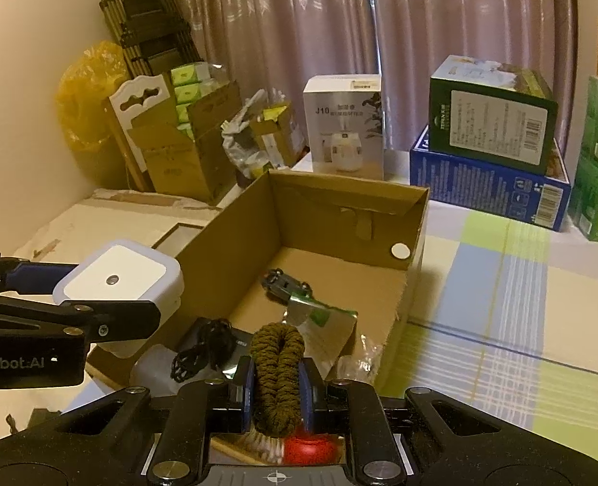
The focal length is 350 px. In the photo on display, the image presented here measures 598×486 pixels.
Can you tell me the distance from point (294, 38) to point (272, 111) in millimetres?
605

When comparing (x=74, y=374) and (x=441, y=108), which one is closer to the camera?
(x=74, y=374)

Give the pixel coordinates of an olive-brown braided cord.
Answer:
(280, 371)

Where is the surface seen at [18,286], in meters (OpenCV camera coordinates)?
(-0.158, 0.020, 0.157)

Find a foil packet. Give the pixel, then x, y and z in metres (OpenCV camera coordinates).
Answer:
(320, 318), at (0.022, 0.075, 0.355)

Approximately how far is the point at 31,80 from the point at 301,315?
62.41 inches

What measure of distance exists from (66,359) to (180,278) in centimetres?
10.0

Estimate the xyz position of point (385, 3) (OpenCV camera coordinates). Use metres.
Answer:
(0.368, -0.998, 1.218)

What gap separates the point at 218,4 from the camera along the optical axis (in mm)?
1547

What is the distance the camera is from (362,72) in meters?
1.47

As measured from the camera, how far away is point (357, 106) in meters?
0.58

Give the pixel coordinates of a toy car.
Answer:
(284,282)

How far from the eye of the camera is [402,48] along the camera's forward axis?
134.1cm

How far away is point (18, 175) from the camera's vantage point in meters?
1.19

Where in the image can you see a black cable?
[200, 349]

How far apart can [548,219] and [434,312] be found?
0.971ft

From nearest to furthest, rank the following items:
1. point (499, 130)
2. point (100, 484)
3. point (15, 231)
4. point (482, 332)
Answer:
1. point (100, 484)
2. point (482, 332)
3. point (499, 130)
4. point (15, 231)

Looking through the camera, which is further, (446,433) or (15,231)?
(15,231)

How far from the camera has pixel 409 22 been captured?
1252 mm

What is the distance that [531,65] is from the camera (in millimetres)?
1079

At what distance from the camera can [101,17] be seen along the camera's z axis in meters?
1.30
